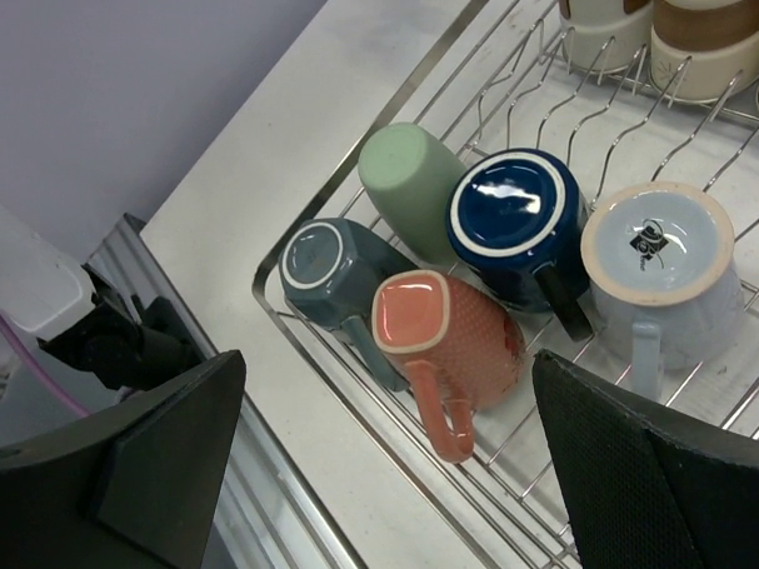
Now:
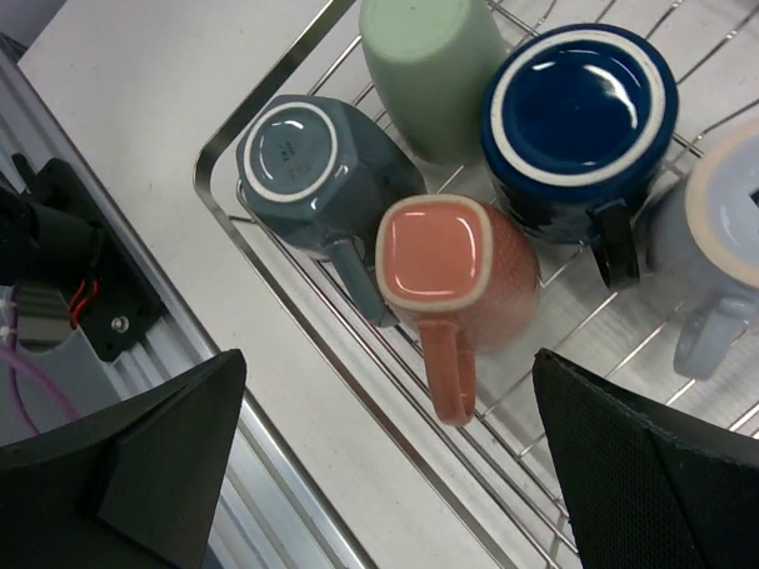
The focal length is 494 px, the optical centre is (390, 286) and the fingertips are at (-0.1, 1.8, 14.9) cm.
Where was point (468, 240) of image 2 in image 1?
[433, 299]
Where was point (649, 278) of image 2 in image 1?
[603, 329]
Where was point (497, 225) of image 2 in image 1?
[454, 287]
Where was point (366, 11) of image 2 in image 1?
[362, 160]
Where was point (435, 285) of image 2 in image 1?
[413, 334]
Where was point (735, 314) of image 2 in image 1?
[648, 335]
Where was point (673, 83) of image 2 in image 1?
[571, 177]
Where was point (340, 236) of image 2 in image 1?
[352, 313]
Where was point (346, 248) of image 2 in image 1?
[358, 322]
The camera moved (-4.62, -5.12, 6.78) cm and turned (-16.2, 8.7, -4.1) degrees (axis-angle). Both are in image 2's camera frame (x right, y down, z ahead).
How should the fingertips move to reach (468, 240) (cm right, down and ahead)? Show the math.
Match in image 1: (433, 299)
Lens distortion: small
Corrected for the turn = (433, 299) rotated by (16.2, -8.7, 4.1) degrees = (362, 157)
Disparity in x = 362 - 468 = -106 px
Pixels from centre = 362 - 390 = -28 px
Depth = (focal length · move right - pixels from centre · move ahead) / disparity = (494 · (-4.62) - (-28) · 6.78) / (-106) = (-2282.28 - (-189.84)) / (-106) = -2092.44 / (-106) = 19.7 cm
Right of the camera = (x - centre x) · depth / focal length = (468 - 390) · 19.7 / 494 = 3.1 cm
Down from the camera = (y - centre y) · depth / focal length = (240 - 286) · 19.7 / 494 = -1.8 cm
Offset = (right, down, depth) - fingertips = (3.1, -1.8, 19.7) - (-0.1, 1.8, 14.9) = (3.2, -3.6, 4.8) cm
If I closed now, would that point be between the fingertips? no
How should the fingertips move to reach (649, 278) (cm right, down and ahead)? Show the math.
Match in image 1: (603, 329)
Lens distortion: small
Corrected for the turn = (603, 329) rotated by (16.2, -8.7, 4.1) degrees = (522, 201)
Disparity in x = 522 - 649 = -127 px
Pixels from centre = 522 - 390 = 132 px
Depth = (focal length · move right - pixels from centre · move ahead) / disparity = (494 · (-4.62) - 132 · 6.78) / (-127) = (-2282.28 - 894.96) / (-127) = -3177.24 / (-127) = 25.0 cm
Right of the camera ≈ 13.3 cm
Down from the camera ≈ -0.4 cm
Offset = (right, down, depth) - fingertips = (13.3, -0.4, 25.0) - (-0.1, 1.8, 14.9) = (13.4, -2.2, 10.1) cm
If I closed now, would that point be between the fingertips? no
